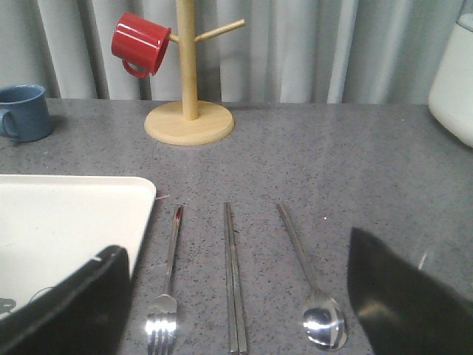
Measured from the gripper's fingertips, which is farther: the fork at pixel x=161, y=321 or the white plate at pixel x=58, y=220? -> the white plate
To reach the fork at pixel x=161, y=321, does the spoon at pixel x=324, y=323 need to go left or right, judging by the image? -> left
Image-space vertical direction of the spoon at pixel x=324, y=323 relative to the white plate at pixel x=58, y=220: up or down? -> down
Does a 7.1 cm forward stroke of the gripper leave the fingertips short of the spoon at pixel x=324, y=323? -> yes
